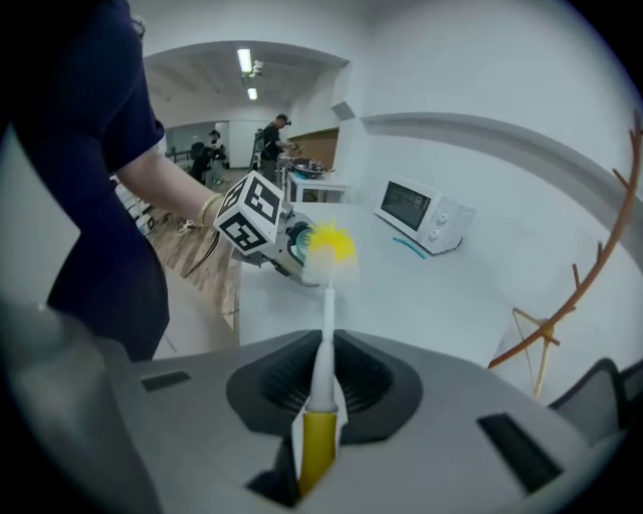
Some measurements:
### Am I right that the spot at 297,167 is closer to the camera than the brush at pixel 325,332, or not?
No

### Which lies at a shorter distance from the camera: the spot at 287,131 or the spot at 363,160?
The spot at 363,160

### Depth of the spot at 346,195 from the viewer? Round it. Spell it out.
One hundred sixty-two centimetres

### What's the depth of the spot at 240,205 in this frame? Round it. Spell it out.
Fourteen centimetres

